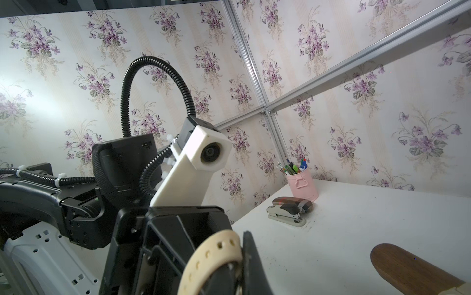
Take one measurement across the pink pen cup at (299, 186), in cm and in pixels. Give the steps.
Physical span: about 8.5 cm
Edge pixels: (291, 190), (313, 182)
Span in the image = sqrt((313 - 291)^2 + (190 - 182)^2) = 23 px
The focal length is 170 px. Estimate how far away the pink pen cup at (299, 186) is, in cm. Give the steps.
Depth = focal length * physical span / span in the image = 170 * 8.5 / 23 = 62.8 cm
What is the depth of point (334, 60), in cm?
54.8
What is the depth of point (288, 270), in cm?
40.1
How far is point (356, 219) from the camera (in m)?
0.455
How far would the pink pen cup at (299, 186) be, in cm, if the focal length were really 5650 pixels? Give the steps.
Depth = focal length * physical span / span in the image = 5650 * 8.5 / 23 = 2088.0 cm
